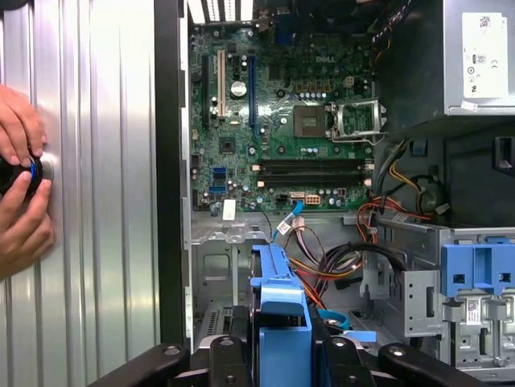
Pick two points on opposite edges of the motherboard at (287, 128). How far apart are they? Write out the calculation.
Physical size ≈ 22.7 cm
Endpoints: (286, 36), (288, 208)
Apparent size = √((288 − 286)² + (208 − 36)²) = 172 px
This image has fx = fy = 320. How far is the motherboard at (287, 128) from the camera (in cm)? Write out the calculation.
Depth = focal length × physical size / apparent size = 320 × 22.7 / 172 = 42.2 cm
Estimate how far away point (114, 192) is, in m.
0.431
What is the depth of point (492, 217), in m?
0.355
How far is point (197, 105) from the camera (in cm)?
41.5
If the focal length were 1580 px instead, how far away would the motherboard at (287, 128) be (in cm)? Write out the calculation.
Depth = focal length × physical size / apparent size = 1580 × 22.7 / 172 = 208.5 cm
